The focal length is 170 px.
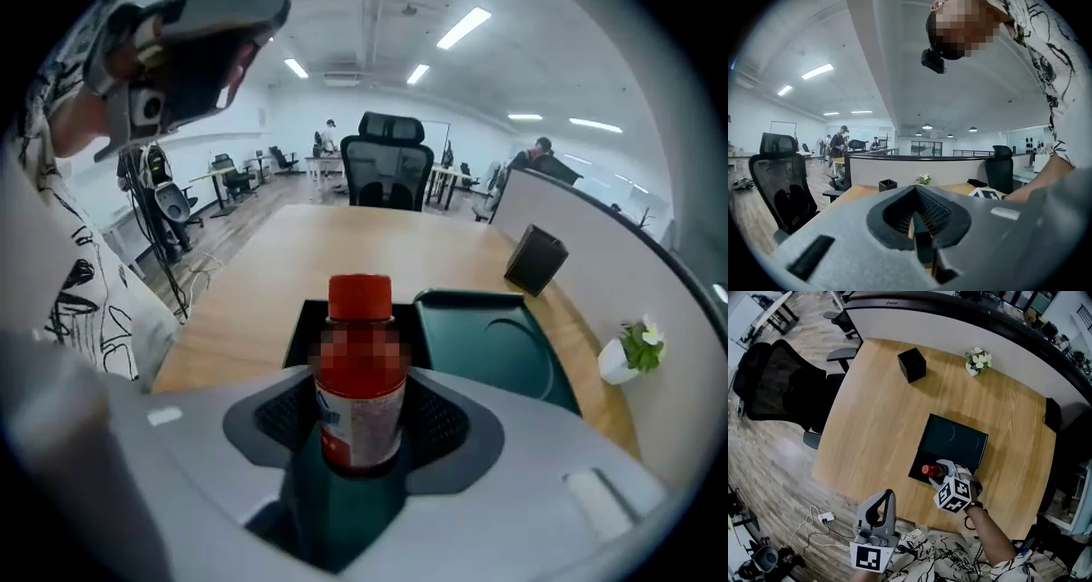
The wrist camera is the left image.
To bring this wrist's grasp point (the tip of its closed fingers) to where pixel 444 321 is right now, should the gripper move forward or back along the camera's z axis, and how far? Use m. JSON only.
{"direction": "forward", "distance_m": 0.037}

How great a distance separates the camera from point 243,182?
249.3 cm

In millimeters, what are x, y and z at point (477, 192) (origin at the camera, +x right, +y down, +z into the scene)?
(4061, -3305, 5081)

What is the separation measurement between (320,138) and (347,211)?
13.650 feet

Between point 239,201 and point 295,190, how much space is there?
1.175m

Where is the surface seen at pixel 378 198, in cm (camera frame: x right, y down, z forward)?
(8.1, -48.8, 90.9)

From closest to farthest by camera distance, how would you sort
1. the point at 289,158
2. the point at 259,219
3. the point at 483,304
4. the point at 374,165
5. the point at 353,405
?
the point at 353,405
the point at 483,304
the point at 374,165
the point at 259,219
the point at 289,158

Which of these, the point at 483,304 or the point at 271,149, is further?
the point at 271,149

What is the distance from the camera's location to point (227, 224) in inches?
80.34

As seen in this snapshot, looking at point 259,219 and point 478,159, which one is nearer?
point 259,219

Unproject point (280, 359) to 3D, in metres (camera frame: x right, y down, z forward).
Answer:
(-0.092, 0.083, 0.171)

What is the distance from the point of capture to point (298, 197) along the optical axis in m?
2.949

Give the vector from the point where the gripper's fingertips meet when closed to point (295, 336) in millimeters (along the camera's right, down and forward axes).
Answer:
(-50, -11, 27)

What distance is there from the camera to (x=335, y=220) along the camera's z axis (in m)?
0.434

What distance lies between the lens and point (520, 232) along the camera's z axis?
0.461 metres

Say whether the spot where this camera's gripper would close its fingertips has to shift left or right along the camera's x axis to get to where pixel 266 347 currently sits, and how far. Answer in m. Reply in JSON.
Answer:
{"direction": "left", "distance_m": 0.107}

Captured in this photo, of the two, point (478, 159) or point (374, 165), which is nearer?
point (374, 165)

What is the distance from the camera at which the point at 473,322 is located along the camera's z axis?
143 millimetres

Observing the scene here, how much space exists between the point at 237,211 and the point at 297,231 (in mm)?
2991

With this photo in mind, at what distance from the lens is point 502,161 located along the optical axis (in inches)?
166.13

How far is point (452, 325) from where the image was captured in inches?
5.54

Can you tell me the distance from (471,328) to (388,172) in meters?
0.964

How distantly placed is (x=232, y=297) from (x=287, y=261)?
11.1 centimetres

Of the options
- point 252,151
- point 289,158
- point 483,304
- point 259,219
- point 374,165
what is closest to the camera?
point 483,304

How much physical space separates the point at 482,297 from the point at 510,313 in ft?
0.137

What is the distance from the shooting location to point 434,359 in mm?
118

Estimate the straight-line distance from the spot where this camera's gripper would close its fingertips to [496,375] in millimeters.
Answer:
116
